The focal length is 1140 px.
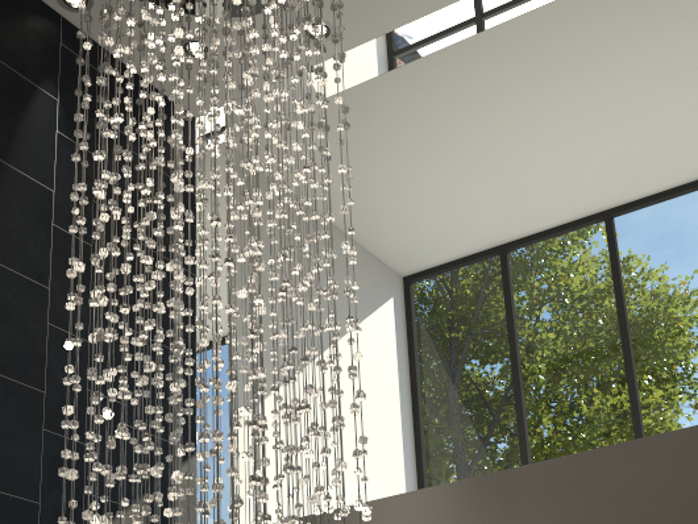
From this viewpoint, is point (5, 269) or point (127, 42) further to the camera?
point (127, 42)

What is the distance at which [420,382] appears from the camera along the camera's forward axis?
29.2 ft

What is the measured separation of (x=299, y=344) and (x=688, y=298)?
275 cm

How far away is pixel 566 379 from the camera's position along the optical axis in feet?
27.0

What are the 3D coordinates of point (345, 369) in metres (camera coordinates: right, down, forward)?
(-0.02, 0.77, 8.10)

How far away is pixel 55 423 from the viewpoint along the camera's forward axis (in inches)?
217

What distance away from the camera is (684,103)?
748 centimetres

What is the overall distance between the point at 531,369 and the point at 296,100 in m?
3.91

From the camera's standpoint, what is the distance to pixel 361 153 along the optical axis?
783cm

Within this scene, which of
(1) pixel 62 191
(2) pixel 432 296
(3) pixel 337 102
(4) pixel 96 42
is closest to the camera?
(3) pixel 337 102

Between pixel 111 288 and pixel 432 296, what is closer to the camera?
pixel 111 288

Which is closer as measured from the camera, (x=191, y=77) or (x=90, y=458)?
(x=90, y=458)

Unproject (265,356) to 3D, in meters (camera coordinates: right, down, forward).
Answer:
(-0.53, 0.60, 7.27)

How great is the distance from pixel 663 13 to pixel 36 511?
14.4 feet

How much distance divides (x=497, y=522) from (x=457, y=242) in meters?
3.71

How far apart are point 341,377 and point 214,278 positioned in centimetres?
314

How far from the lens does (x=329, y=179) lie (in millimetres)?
4965

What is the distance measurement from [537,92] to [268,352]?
2.36 meters

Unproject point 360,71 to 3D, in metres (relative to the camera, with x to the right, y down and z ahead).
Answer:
(0.08, -1.12, 7.10)

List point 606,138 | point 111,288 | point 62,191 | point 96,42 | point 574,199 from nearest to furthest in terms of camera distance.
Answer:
point 111,288 → point 62,191 → point 96,42 → point 606,138 → point 574,199

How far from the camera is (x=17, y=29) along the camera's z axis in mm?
6239

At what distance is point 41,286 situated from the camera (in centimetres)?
575

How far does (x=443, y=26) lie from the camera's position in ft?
22.2
